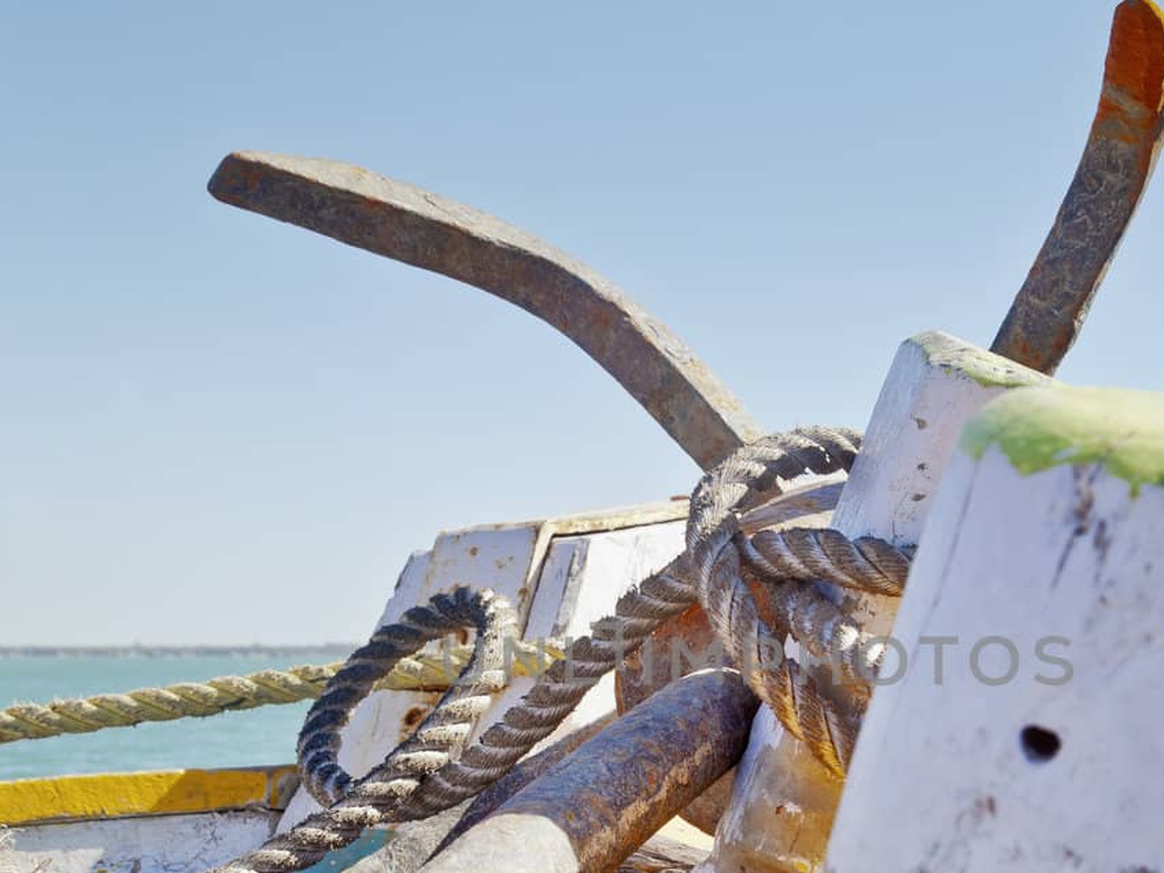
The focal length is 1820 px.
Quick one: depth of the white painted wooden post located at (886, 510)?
Approximately 0.814 meters
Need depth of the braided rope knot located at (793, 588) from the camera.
Approximately 0.853 meters
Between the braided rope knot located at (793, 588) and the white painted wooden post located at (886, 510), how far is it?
Approximately 0.065 meters
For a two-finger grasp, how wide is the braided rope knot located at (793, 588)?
Approximately 0.097 meters
